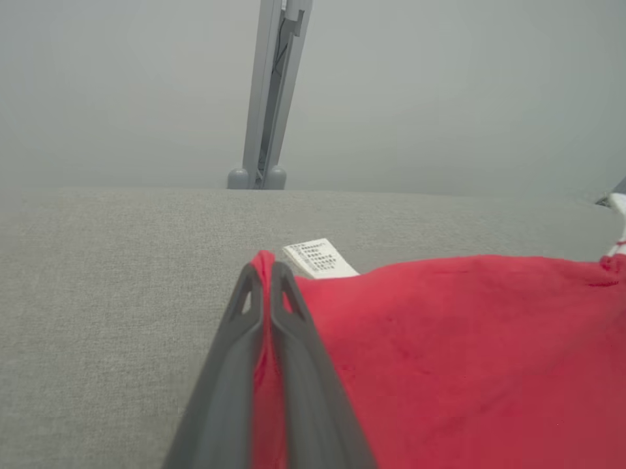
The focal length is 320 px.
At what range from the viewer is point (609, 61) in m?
0.655

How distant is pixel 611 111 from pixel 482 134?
31.6cm

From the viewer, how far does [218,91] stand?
483 mm

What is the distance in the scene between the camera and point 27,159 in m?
0.453

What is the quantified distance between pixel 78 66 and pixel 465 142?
70.3 cm

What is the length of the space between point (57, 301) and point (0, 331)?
0.103 feet

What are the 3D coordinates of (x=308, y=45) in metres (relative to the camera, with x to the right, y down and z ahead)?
(-0.008, -0.289, 0.486)

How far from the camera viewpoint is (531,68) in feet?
2.036

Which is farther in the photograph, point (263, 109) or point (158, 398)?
point (263, 109)

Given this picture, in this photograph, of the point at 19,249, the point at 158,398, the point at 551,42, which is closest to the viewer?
the point at 158,398

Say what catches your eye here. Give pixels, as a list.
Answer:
- white care label (319, 259)

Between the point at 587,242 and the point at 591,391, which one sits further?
the point at 587,242

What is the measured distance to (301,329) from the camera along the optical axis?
0.254 feet

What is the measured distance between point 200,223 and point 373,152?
18.32 inches

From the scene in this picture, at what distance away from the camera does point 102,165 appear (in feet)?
1.637

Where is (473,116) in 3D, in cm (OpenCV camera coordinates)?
(30.9, -23.0, 66.1)

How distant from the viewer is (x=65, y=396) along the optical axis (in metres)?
0.141

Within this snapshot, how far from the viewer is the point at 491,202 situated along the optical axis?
46.0cm
